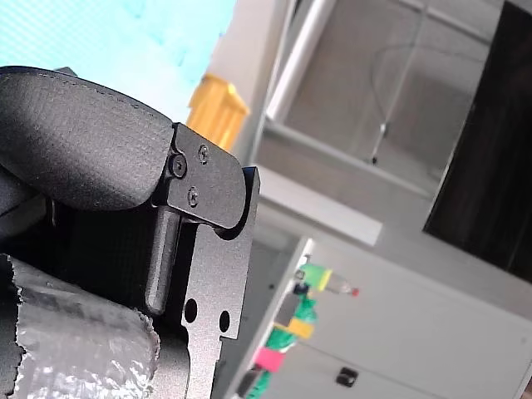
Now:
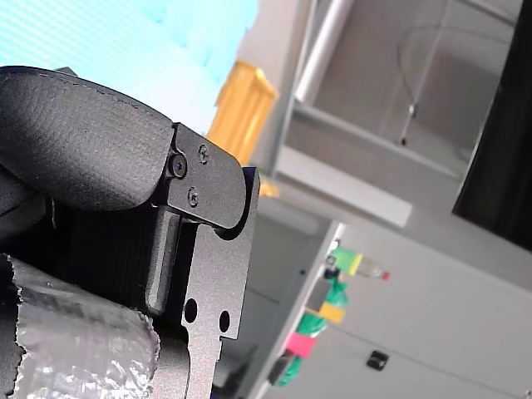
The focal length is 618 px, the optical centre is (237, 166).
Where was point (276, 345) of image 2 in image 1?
[245, 359]
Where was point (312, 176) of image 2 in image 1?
[282, 194]
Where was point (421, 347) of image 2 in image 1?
[390, 365]
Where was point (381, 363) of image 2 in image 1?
[350, 380]
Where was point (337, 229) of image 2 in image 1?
[306, 244]
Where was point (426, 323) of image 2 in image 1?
[395, 341]
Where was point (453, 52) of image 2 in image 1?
[426, 72]
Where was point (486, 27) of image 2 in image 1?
[461, 46]
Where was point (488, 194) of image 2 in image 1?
[459, 213]
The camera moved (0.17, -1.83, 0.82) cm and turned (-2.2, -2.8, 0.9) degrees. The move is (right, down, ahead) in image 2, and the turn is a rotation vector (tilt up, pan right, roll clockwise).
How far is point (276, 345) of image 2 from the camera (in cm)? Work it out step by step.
Match in image 1: (245, 359)
Lens distortion: too large to triangulate
Estimated depth ≈ 116.9 cm
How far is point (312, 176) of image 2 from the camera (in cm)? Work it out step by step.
Match in image 1: (282, 194)
Lens distortion: small
Without the rotation = (282, 194) rotated by (2.2, 2.8, -0.9) degrees = (313, 169)
Disparity in y = 169 - 176 = -7 px, too small to triangulate
Estimated depth ≈ 165.5 cm
